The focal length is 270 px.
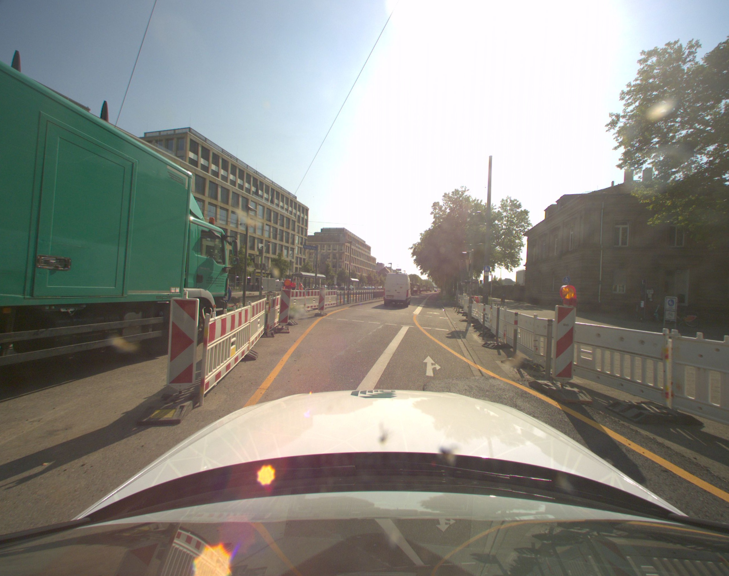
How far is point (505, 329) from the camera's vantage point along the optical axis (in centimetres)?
769

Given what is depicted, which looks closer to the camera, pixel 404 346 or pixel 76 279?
pixel 76 279

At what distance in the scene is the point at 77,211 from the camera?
11.6 feet

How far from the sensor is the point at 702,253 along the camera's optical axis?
21.1 metres

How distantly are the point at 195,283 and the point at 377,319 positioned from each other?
7746mm

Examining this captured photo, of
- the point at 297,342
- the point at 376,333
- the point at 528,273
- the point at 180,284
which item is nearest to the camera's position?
the point at 180,284

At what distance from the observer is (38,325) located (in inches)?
140

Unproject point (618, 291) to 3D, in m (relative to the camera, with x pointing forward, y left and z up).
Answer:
(22.77, -20.75, -0.45)

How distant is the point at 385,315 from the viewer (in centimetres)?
1383

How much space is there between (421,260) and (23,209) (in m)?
42.6

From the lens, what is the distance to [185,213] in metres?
5.38

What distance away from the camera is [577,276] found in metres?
24.2

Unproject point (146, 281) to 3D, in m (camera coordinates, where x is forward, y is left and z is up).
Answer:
(4.58, 3.75, 0.09)

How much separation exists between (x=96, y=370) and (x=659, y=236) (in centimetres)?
3318

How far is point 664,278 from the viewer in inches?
852

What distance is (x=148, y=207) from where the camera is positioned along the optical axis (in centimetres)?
455

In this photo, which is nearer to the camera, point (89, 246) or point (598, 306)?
point (89, 246)

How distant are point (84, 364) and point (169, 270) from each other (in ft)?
6.44

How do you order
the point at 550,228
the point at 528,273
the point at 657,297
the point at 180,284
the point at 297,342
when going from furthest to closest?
the point at 528,273
the point at 550,228
the point at 657,297
the point at 297,342
the point at 180,284

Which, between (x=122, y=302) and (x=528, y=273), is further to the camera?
(x=528, y=273)

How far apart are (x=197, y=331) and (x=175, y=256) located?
254cm

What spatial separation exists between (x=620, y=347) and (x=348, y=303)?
56.2ft

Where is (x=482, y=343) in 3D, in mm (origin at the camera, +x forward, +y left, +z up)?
(7674, -3183, -1594)
